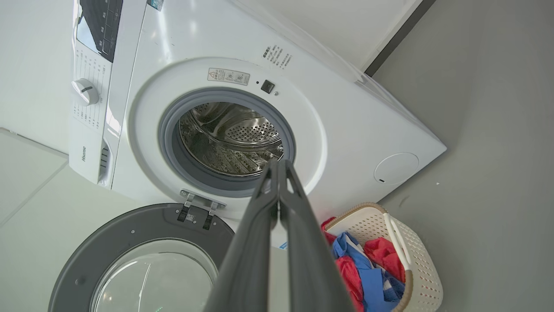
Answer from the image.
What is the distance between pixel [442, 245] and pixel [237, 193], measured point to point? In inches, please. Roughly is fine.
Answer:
About 21in.
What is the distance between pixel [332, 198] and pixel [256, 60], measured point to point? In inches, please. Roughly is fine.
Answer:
About 17in.
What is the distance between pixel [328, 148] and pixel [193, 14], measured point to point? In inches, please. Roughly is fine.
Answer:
About 15in.
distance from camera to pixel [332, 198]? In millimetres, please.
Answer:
Roughly 620mm from the viewpoint.
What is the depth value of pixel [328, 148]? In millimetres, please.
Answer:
509mm from the camera.
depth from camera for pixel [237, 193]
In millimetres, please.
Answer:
Somewhere near 649mm.
